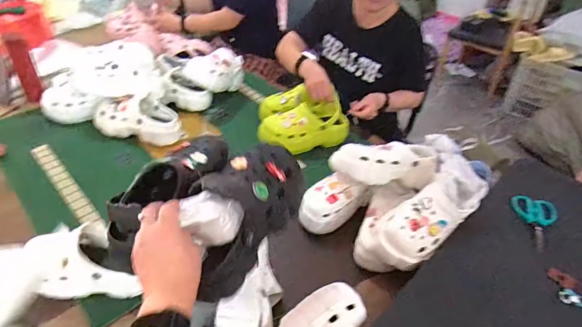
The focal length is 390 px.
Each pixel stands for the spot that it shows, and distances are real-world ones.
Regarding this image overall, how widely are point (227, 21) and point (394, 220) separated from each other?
1.145m

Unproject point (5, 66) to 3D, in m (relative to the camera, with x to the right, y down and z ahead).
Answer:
(-0.881, -0.299, 1.189)

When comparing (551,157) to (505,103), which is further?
(505,103)

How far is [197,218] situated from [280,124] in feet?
2.125

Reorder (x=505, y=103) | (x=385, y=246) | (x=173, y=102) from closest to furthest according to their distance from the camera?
(x=385, y=246)
(x=173, y=102)
(x=505, y=103)

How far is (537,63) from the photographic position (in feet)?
7.236

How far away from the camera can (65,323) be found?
0.697 m

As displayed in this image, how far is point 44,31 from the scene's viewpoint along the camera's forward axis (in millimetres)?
1561

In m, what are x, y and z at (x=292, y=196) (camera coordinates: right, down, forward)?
(0.003, 0.053, 0.630)

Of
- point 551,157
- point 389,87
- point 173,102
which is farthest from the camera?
point 551,157

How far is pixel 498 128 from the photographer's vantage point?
2.409m

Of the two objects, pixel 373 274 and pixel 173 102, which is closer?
pixel 373 274

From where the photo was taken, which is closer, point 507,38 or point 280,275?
point 280,275

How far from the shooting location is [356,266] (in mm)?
825

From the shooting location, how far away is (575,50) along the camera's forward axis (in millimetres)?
2258

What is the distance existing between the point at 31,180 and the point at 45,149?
0.099 metres

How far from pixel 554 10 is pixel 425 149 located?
6.900 ft

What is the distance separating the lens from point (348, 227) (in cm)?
87.7

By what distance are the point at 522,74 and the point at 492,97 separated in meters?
0.256

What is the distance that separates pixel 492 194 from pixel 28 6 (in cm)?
180.0

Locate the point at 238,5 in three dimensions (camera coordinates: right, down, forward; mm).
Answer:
(-224, -676, 1647)

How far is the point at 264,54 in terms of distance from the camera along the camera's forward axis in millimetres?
1724

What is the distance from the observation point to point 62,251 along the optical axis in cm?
68.7
